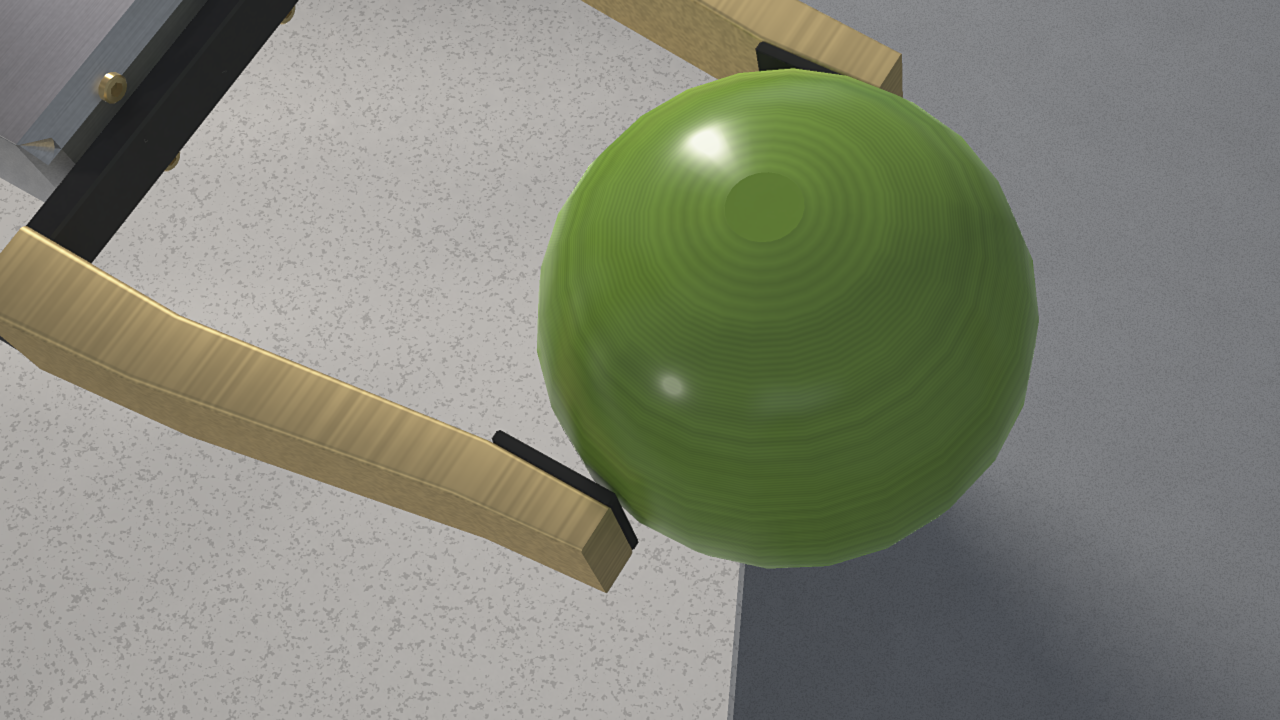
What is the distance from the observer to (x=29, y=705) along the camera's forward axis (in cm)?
54.4

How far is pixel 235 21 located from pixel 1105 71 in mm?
1412

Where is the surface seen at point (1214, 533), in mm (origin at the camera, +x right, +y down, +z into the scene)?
(454, 137, 1302)

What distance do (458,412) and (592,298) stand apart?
1.310 ft

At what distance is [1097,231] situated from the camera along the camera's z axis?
1467 mm

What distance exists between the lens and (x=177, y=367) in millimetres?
240

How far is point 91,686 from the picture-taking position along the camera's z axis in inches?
21.56

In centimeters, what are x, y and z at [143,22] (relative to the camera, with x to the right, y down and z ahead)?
(-8.1, -5.5, 26.7)

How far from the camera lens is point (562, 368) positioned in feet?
0.722

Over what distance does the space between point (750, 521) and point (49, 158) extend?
5.07 inches

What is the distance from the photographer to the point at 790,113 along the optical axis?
0.214m

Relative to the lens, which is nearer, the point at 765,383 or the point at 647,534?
the point at 765,383

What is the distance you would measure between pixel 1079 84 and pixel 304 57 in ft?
3.393

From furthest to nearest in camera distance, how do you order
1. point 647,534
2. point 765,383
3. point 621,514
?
1. point 647,534
2. point 621,514
3. point 765,383

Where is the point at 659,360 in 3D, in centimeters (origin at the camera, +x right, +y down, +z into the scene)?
(0.2, 0.0, 20.6)

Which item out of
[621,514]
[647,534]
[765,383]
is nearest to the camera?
[765,383]

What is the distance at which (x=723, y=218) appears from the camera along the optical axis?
0.677 feet

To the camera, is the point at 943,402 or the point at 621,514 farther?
the point at 621,514

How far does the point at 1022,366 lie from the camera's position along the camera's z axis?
0.218m

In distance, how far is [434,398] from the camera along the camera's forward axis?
0.610 meters

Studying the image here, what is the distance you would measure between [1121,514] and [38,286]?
1171 mm

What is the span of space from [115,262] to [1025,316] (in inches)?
19.61

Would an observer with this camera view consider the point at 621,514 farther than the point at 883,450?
Yes
